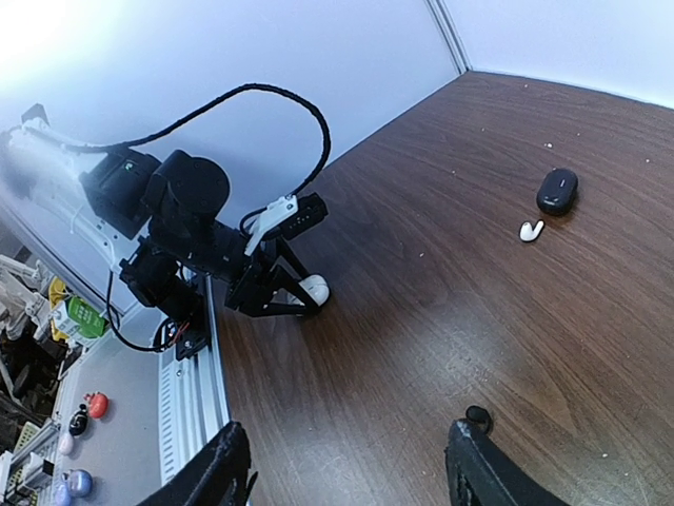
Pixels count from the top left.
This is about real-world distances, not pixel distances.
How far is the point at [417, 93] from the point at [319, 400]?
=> My estimate is 0.686 m.
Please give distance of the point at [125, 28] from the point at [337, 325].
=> I'd say 0.624 m.
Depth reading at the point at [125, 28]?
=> Depth: 0.476 m.
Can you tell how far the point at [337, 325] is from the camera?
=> The depth is 0.391 m.
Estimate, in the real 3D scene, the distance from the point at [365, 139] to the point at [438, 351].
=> Close to 0.503 m.
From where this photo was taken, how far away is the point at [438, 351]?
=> I'd estimate 0.305 m.
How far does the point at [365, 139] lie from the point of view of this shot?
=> Its depth is about 0.697 m.
